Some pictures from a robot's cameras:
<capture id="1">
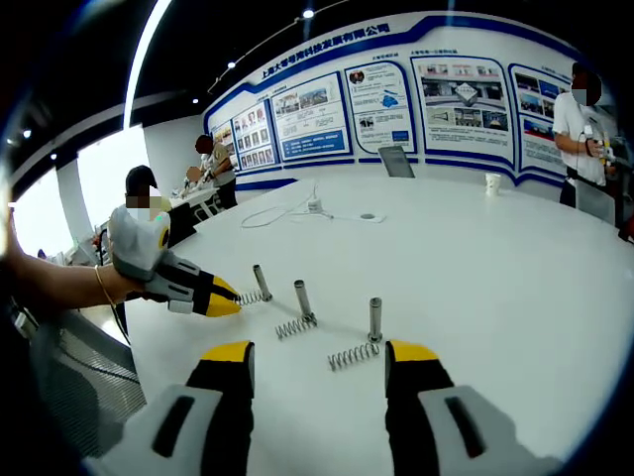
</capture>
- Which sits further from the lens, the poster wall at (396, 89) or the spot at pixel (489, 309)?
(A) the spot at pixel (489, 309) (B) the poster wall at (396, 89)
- (B) the poster wall at (396, 89)
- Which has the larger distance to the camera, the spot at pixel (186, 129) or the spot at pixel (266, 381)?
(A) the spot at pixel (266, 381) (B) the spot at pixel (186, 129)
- (B) the spot at pixel (186, 129)
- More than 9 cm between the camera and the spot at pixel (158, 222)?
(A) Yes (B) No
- (A) Yes
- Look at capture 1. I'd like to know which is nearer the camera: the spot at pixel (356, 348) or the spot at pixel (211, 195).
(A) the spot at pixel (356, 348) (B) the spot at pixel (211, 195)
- (A) the spot at pixel (356, 348)
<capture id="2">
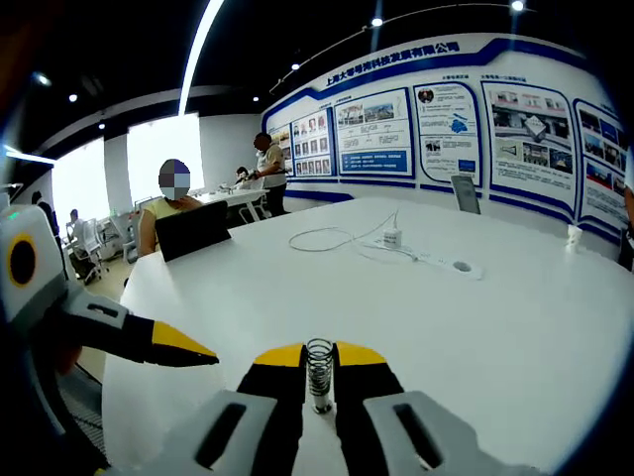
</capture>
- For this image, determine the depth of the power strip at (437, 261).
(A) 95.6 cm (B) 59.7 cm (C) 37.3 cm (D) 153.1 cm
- (C) 37.3 cm
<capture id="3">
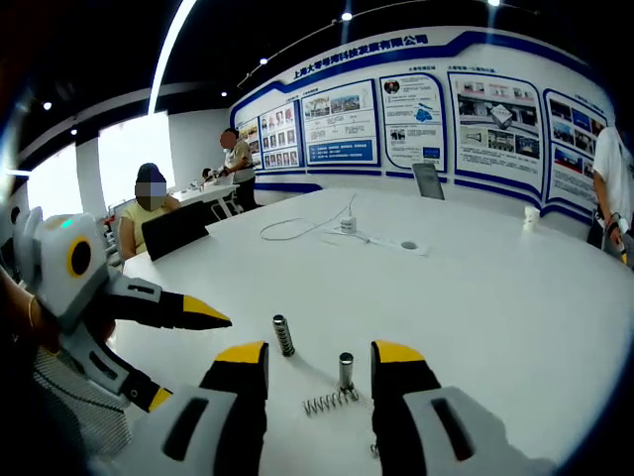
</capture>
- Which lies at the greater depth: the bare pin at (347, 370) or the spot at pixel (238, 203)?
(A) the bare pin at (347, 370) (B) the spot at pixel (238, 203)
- (B) the spot at pixel (238, 203)
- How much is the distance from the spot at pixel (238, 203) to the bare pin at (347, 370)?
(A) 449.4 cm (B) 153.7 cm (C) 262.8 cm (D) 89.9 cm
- (C) 262.8 cm
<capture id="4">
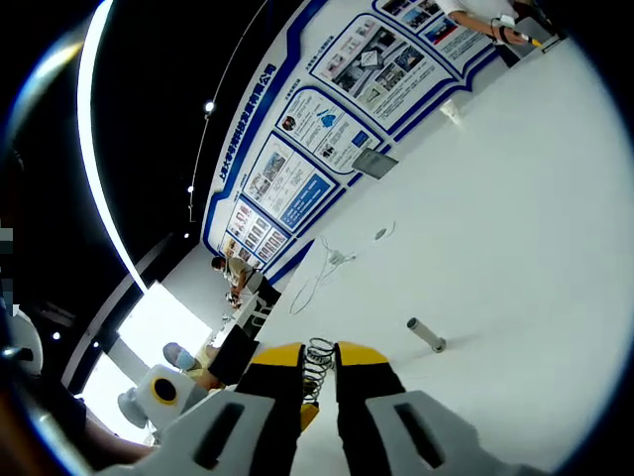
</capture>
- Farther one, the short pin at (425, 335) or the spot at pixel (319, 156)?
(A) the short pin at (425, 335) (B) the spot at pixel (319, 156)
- (B) the spot at pixel (319, 156)
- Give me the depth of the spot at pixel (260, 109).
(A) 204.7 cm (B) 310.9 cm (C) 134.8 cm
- (A) 204.7 cm
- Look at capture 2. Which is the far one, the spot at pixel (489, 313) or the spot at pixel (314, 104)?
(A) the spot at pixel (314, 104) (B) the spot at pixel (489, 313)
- (A) the spot at pixel (314, 104)
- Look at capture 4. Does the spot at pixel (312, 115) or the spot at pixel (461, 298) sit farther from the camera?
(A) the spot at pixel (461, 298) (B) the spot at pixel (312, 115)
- (B) the spot at pixel (312, 115)
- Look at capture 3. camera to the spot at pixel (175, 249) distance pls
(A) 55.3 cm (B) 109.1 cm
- (A) 55.3 cm
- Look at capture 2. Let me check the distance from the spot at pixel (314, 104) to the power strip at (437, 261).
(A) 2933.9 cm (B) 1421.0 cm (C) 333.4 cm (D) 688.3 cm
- (C) 333.4 cm
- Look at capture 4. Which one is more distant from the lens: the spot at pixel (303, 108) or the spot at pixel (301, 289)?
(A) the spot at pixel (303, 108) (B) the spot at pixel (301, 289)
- (A) the spot at pixel (303, 108)
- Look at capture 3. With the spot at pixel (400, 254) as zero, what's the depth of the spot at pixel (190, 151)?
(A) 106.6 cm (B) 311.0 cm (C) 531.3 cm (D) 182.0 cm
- (B) 311.0 cm
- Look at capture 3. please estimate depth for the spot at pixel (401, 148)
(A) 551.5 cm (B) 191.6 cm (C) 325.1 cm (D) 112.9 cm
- (B) 191.6 cm
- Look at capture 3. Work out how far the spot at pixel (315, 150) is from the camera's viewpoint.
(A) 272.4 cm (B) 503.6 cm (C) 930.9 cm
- (A) 272.4 cm
